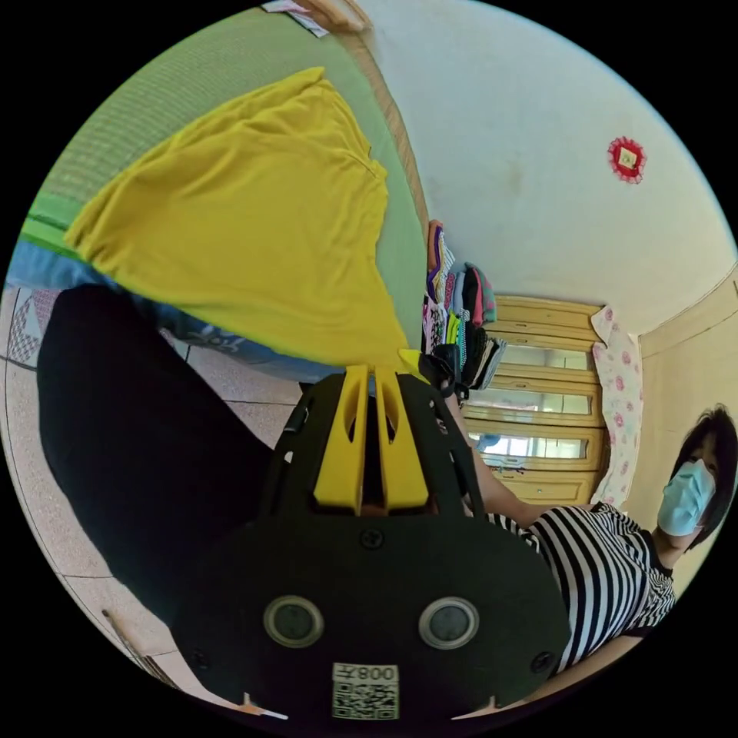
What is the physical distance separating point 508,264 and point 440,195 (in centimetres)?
84.2

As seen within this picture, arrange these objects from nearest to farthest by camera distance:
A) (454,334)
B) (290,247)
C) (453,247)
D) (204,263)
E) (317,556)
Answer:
(317,556), (204,263), (290,247), (454,334), (453,247)

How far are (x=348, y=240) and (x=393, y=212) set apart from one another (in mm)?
369

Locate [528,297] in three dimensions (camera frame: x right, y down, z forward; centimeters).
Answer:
(154.1, -76.2, 171.0)

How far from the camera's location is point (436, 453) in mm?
74

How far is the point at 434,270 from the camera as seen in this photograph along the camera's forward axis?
1.133m

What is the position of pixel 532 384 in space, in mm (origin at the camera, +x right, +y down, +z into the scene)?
(1434, 87, 1614)

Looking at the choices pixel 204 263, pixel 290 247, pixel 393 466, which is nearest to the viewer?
pixel 393 466

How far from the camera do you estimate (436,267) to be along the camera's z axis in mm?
1131

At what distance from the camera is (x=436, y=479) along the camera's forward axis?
0.217 ft

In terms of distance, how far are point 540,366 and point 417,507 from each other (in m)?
2.165

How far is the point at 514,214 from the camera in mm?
940

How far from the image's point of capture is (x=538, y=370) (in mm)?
1605

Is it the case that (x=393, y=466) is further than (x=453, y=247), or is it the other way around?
(x=453, y=247)

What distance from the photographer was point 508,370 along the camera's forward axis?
1695 millimetres

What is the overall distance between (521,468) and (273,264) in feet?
6.802

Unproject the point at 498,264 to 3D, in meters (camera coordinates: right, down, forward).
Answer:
(1.029, -0.889, 1.440)

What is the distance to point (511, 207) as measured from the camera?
2.935ft

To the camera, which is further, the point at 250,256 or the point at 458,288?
the point at 458,288

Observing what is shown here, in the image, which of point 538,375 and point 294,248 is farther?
point 538,375

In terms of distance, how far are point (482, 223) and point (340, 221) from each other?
4.473 feet

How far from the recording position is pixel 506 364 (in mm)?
1705

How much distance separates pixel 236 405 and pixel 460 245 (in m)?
1.709
